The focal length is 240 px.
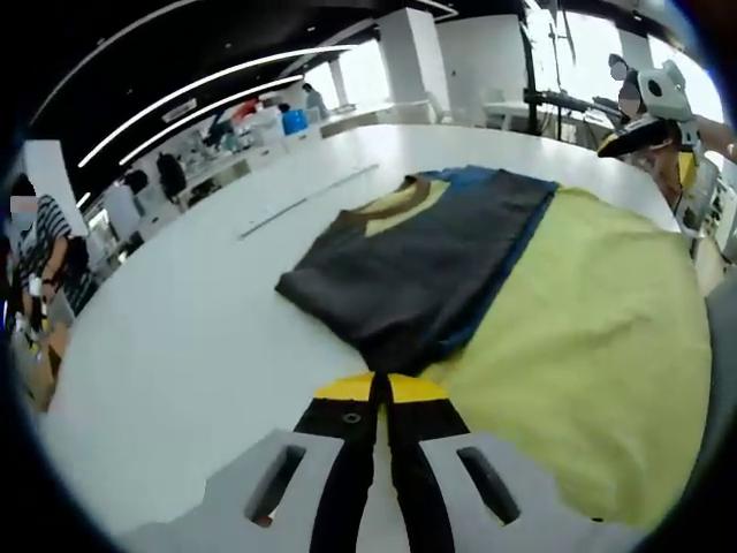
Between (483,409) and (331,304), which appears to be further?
(331,304)

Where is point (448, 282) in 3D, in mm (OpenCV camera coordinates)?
(50, 7, 171)

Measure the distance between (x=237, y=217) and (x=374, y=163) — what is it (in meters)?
0.295

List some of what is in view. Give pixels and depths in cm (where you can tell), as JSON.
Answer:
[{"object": "yellow template cloth", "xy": [599, 346]}, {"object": "white table", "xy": [196, 334], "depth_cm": 19.1}, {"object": "folded garment", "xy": [420, 259], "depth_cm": 19.9}]

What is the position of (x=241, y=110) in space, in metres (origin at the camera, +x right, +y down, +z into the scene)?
(-3.429, -4.042, 4.364)

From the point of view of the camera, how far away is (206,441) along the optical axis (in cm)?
10.8

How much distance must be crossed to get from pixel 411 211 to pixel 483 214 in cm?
8.0

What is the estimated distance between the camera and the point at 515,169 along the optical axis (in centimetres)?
33.2

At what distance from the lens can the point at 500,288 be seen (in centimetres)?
16.3

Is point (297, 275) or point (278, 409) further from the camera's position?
point (297, 275)

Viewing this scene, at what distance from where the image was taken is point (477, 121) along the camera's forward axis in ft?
9.342

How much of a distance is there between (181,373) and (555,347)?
0.976 ft

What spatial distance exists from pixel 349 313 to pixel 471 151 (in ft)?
1.439

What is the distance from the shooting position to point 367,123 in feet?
8.368

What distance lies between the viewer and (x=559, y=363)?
110 millimetres

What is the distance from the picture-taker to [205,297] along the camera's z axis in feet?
0.772

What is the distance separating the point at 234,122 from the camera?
4.397m
